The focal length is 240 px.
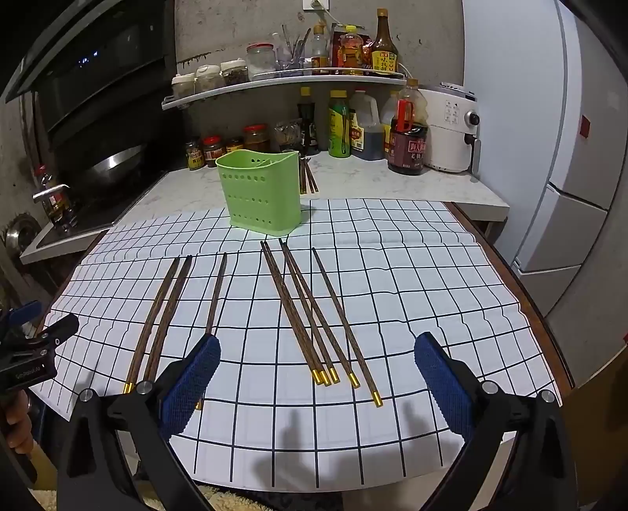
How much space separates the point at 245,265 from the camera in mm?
371

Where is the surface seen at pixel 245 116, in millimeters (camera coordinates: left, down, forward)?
(262, -555, 728)

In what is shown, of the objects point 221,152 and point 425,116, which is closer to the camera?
point 425,116

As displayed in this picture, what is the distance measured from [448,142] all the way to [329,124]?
0.40 metres

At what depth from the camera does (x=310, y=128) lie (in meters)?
0.74

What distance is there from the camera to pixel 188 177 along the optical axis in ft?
2.43

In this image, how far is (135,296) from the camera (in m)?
0.32

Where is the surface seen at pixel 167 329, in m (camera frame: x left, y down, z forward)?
(0.204, 0.083, 0.278)

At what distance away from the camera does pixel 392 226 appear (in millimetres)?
433

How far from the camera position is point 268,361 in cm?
25.1

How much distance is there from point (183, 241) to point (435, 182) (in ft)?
2.20

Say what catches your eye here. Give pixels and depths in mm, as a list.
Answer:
- green holder (261, 195): 383 mm

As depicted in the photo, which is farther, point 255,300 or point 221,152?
point 221,152

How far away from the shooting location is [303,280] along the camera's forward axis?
34.0 cm

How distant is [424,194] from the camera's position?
55.5cm

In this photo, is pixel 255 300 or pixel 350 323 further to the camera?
pixel 255 300

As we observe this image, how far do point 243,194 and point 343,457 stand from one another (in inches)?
16.11

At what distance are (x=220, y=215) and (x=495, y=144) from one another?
0.84 metres
